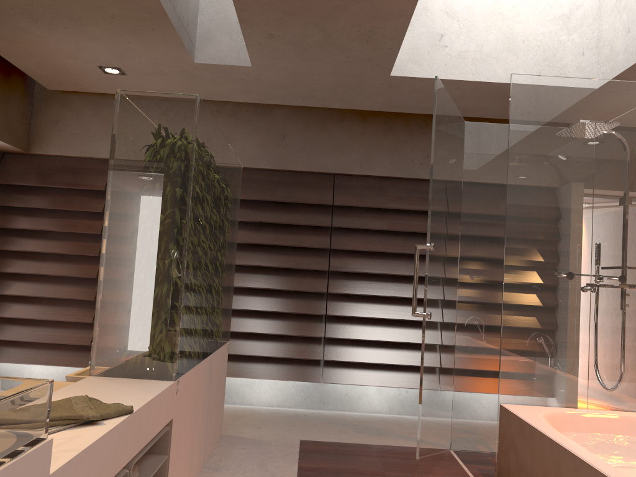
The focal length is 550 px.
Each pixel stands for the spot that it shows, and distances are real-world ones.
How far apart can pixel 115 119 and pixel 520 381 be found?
2282mm

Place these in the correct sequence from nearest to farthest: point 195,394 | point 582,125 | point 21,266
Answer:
1. point 195,394
2. point 582,125
3. point 21,266

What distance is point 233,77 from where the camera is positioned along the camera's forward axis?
4055 mm

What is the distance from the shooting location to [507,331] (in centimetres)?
279

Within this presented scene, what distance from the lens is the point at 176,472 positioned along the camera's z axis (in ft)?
7.79

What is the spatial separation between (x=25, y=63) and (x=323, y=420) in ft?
11.3

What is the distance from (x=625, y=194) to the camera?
9.34 feet

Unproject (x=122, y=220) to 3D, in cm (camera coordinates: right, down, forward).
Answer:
(-82, -7, 230)

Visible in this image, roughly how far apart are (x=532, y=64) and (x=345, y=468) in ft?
9.65

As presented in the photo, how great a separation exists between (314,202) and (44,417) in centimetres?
369

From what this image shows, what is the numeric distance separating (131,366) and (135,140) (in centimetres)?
94

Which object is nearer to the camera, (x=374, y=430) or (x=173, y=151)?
(x=173, y=151)

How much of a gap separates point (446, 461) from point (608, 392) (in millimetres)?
1081

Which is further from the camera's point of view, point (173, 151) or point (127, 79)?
point (127, 79)

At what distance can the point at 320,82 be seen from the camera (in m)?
4.06

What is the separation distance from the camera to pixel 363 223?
187 inches

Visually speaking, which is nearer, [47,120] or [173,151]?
[173,151]

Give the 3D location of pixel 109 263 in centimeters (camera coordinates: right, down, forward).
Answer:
(-87, 10, 228)

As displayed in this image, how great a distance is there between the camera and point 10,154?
4905 mm

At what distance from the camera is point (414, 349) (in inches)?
186

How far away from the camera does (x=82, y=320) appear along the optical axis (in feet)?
15.3

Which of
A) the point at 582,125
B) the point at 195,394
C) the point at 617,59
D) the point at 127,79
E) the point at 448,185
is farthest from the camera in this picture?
the point at 127,79

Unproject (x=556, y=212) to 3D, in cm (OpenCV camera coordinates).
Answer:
(123, -13, 284)
